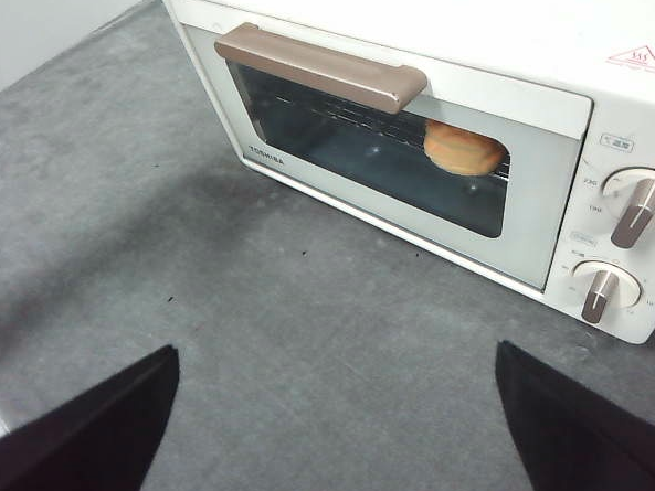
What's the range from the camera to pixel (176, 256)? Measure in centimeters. It's about 47 centimeters away.
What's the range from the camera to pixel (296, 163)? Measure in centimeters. It's about 45 centimeters away.
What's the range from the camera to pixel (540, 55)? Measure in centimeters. It's about 22 centimeters away.
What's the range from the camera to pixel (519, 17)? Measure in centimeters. It's about 24 centimeters away.
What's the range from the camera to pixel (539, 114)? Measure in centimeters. It's about 23 centimeters away.
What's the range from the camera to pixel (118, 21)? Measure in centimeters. It's about 80 centimeters away.
